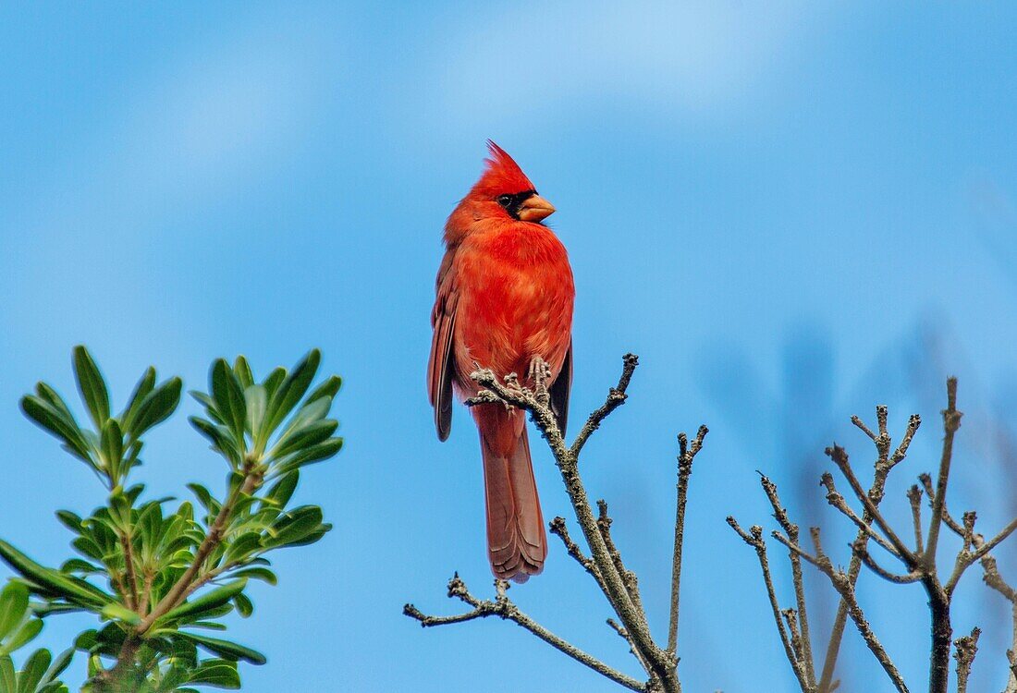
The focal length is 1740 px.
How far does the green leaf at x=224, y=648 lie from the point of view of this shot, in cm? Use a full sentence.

The range from the camera to the green leaf at x=224, y=648 is 73.3 centimetres.

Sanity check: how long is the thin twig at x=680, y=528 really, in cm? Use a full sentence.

End to end, the thin twig at x=680, y=528 spans about 12.6 centimetres.

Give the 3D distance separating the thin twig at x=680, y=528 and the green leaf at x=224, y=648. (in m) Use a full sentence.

Measured in 3D, the distance from the thin twig at x=680, y=528 to the green leaf at x=224, y=648 is 0.306 metres.

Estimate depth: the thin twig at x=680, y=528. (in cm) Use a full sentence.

The thin twig at x=680, y=528 is at a depth of 95.0 centimetres.

